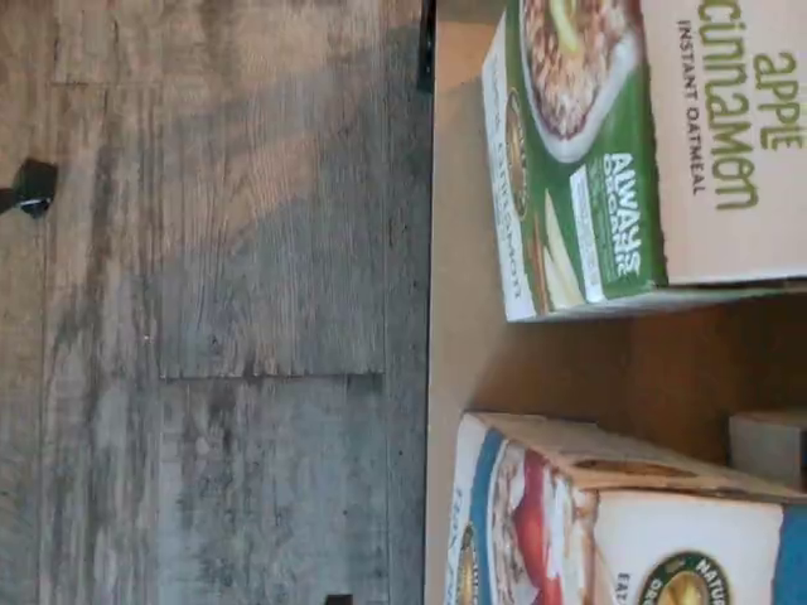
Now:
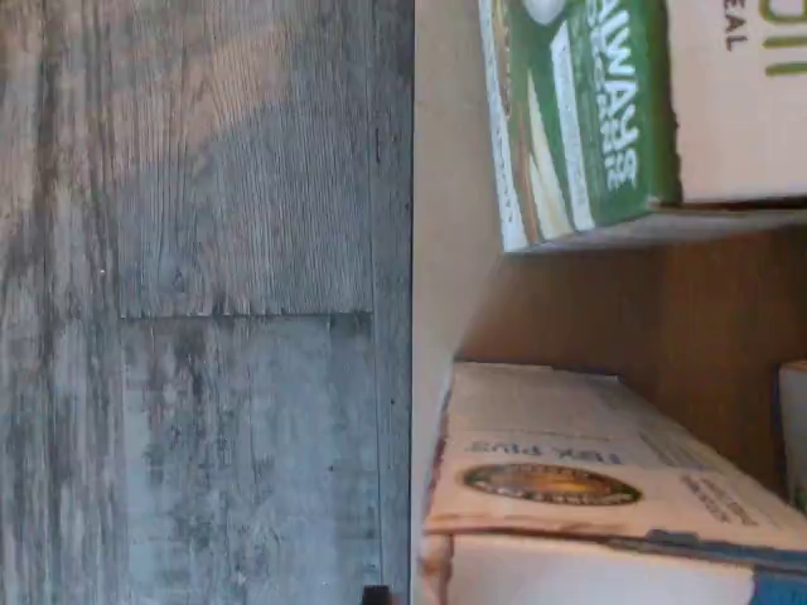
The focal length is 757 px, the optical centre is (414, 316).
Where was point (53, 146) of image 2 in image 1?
[107, 228]
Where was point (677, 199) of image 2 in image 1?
[666, 283]
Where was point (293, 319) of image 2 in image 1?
[314, 379]
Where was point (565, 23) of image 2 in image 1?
[584, 167]
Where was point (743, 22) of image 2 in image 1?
[703, 178]
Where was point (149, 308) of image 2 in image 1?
[187, 369]
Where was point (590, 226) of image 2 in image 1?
[601, 299]
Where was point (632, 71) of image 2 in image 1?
[636, 205]
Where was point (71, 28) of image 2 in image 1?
[128, 129]
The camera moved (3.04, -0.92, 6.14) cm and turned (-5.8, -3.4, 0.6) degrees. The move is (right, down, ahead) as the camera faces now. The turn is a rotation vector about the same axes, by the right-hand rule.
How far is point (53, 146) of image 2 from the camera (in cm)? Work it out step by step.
In image 1: (107, 228)
Lens distortion: small
Corrected for the turn = (107, 228) rotated by (5.8, 3.4, -0.6) degrees = (152, 155)
Parallax in x = 152 - 53 = 99 px
Pixels from centre = 152 - 414 = -262 px
Depth = (focal length * move right - pixels from centre * move ahead) / parallax = (757 * 3.04 - (-262) * 6.14) / 99 = (2301.28 - (-1608.68)) / 99 = 3909.96 / 99 = 39.5 cm
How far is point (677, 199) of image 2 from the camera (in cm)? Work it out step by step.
In image 1: (666, 283)
Lens distortion: small
Corrected for the turn = (666, 283) rotated by (5.8, 3.4, -0.6) degrees = (719, 201)
Parallax in x = 719 - 677 = 42 px
Pixels from centre = 719 - 414 = 305 px
Depth = (focal length * move right - pixels from centre * move ahead) / parallax = (757 * 3.04 - 305 * 6.14) / 42 = (2301.28 - 1872.7) / 42 = 428.58 / 42 = 10.2 cm
